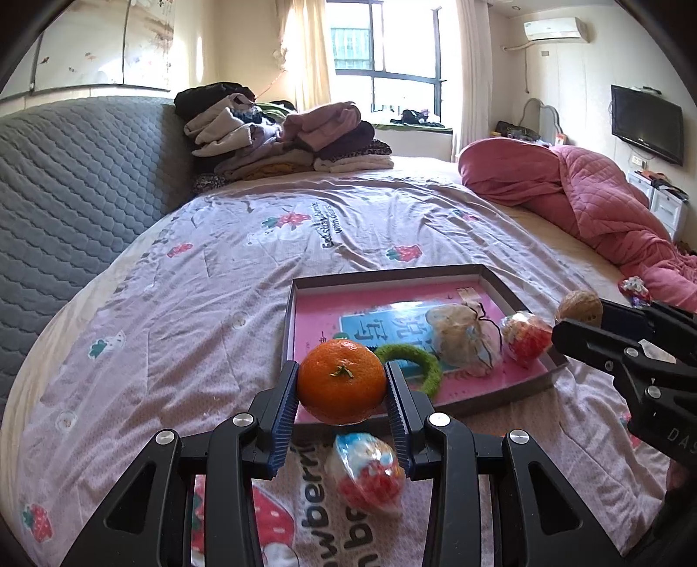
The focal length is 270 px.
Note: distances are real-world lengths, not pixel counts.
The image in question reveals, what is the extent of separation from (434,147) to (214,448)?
3.24 meters

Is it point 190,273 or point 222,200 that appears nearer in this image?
point 190,273

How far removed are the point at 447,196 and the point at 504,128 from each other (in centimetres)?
276.5

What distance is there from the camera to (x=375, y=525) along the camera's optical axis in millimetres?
149

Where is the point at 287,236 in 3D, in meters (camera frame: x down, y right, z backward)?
(-0.133, -0.121, -0.551)

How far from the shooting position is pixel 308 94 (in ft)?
6.50

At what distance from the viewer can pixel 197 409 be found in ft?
0.78

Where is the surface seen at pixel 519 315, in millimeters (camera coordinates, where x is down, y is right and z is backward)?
(18, 199, -259)

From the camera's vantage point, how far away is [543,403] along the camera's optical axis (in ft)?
0.71

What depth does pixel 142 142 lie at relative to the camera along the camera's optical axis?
2.275ft

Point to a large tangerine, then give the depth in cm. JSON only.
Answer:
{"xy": [341, 382], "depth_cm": 10.0}

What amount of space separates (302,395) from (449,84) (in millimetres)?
3815

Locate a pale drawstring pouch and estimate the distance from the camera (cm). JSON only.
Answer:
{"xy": [461, 333], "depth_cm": 26.9}

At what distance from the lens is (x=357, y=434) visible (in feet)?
0.59

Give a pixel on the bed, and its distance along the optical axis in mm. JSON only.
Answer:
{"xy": [174, 305], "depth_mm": 374}

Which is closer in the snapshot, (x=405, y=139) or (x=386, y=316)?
(x=386, y=316)

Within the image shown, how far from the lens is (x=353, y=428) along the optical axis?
20.4cm

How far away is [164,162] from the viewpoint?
0.85m

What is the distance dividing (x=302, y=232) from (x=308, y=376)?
49.6cm

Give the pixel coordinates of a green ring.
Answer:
(414,369)

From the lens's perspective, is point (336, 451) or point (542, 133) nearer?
point (336, 451)

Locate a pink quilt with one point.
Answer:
(588, 204)
